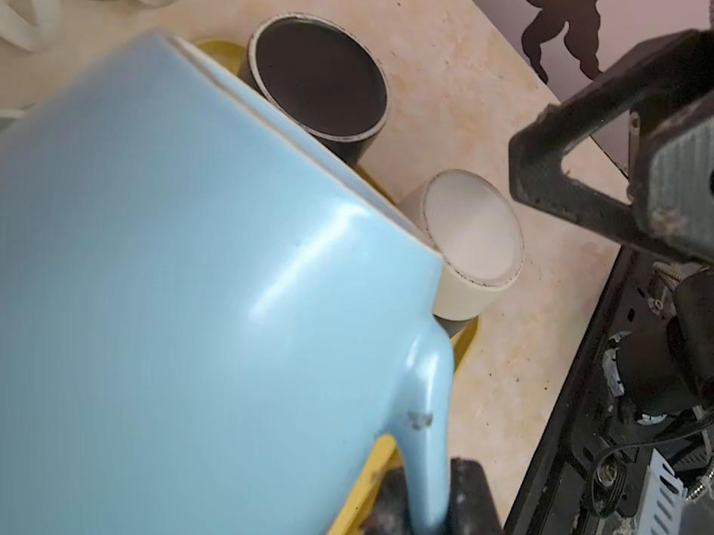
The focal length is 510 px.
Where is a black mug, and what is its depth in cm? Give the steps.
Position in the image: (313, 72)
Endpoints: (259, 27), (381, 126)
Size in pixels = sqrt((381 - 259)**2 + (126 - 27)**2) = 157 px
Physical size ~ 7.8 cm
Distance from the camera = focal length * physical size / size in pixels = 510 * 7.8 / 157 = 25.3 cm
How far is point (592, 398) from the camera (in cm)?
39.2
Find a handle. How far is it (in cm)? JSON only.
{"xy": [36, 34], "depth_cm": 28.3}
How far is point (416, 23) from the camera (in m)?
0.525
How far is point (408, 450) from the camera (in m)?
0.076
